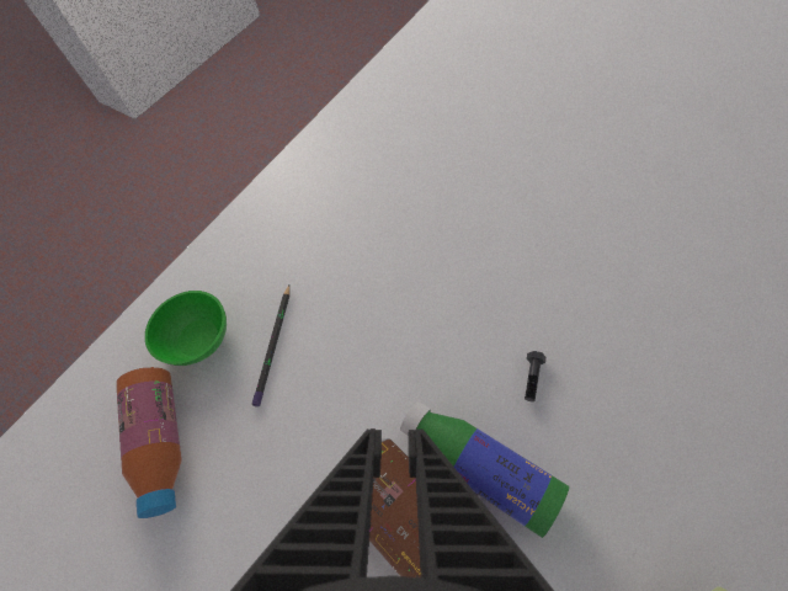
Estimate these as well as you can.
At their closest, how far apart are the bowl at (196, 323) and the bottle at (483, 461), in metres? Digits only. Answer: 0.201
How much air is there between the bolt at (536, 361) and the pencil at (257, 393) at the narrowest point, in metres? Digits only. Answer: 0.250
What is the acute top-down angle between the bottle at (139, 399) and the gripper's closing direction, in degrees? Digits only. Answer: 69
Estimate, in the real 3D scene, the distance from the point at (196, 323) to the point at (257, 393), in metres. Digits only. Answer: 0.116
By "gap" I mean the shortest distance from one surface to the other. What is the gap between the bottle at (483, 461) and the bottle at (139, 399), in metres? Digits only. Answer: 0.199
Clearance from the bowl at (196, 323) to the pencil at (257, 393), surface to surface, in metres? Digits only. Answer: 0.045
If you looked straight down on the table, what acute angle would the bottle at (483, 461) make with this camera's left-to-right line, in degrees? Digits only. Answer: 35
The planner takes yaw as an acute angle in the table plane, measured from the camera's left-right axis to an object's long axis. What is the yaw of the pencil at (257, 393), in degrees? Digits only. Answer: 82
